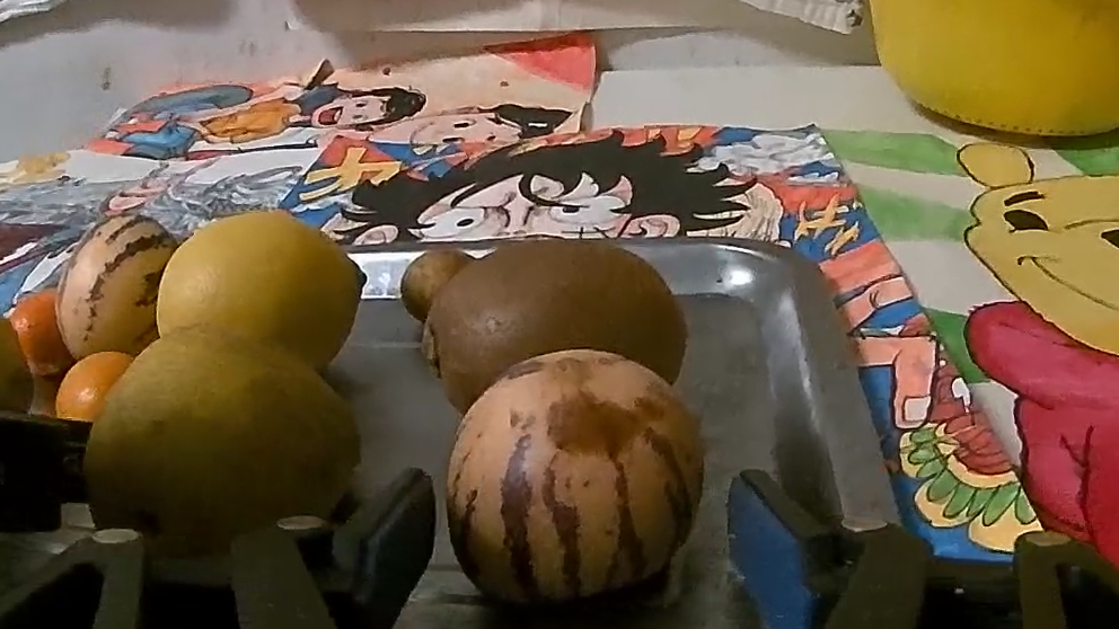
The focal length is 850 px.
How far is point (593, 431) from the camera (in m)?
0.147
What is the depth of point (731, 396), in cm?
22.5
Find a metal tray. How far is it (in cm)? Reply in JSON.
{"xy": [769, 381], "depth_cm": 22.8}
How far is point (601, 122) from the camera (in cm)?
47.3
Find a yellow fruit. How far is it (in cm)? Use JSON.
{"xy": [262, 274], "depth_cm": 22.4}
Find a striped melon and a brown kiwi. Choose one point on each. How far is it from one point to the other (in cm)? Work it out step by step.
Striped melon: pixel (574, 472), depth ~ 14.3 cm
Brown kiwi: pixel (544, 294), depth ~ 19.7 cm
Gap across the image ~ 3.1 cm
Depth gap = 19.7 - 14.3 = 5.4 cm
Straight-line distance = sqrt(gap across the image**2 + depth gap**2) = sqrt(3.1**2 + 5.4**2) = 6.2 cm
